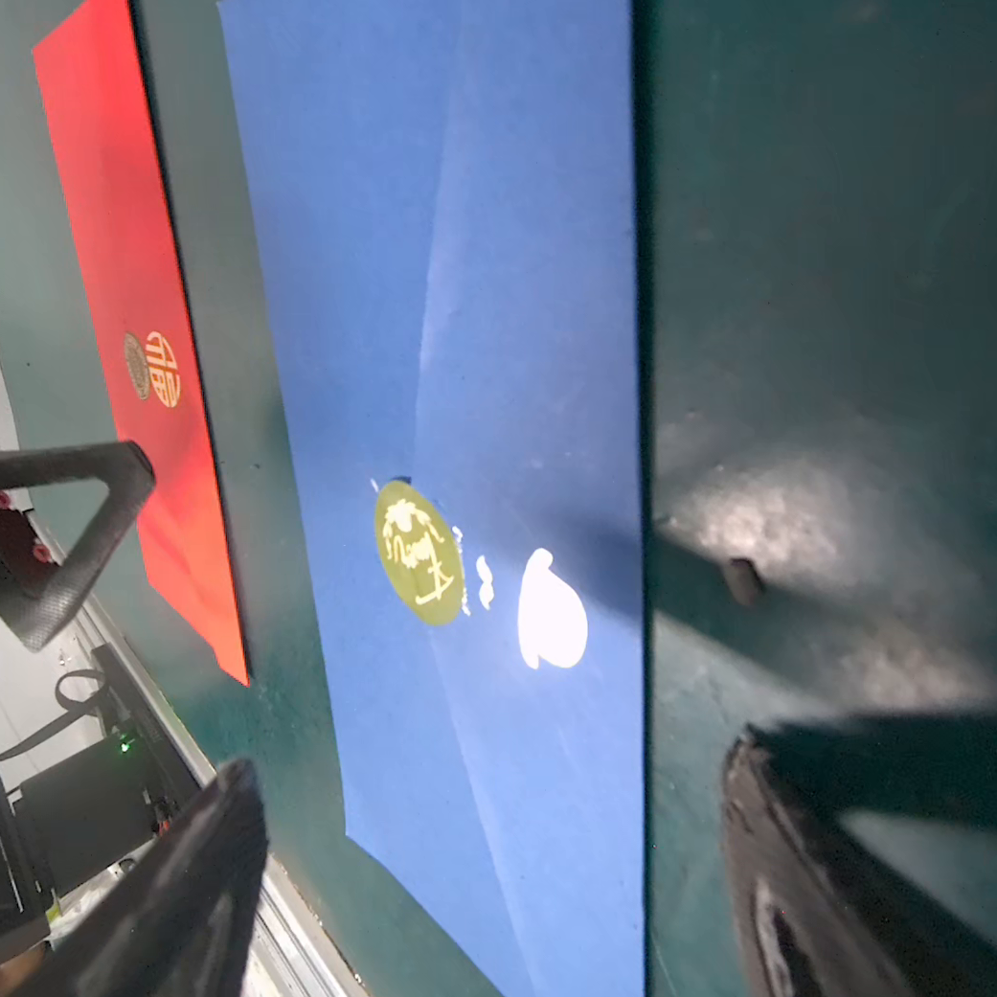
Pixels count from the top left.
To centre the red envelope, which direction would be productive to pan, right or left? Left
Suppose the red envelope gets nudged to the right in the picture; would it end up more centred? Yes
